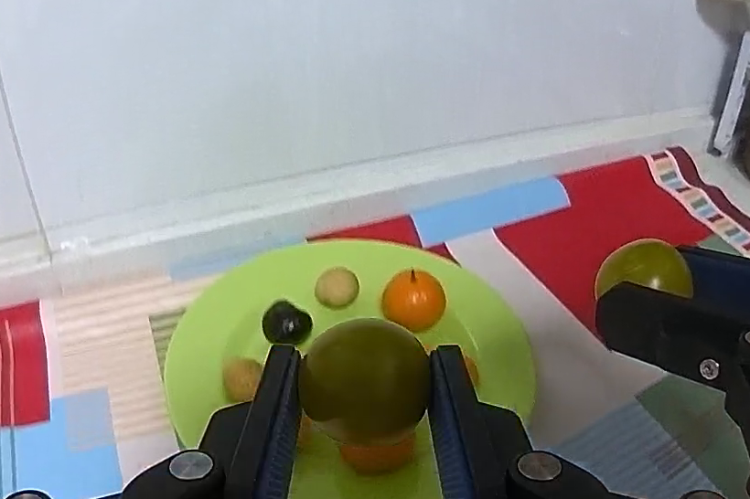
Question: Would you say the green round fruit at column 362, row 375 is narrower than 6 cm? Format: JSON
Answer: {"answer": true}

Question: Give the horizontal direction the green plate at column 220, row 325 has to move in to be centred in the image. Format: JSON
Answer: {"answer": "right"}

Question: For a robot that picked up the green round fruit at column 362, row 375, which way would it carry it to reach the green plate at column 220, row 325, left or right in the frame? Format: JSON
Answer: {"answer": "left"}

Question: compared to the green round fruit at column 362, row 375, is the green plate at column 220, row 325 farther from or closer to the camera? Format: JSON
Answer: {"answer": "farther"}

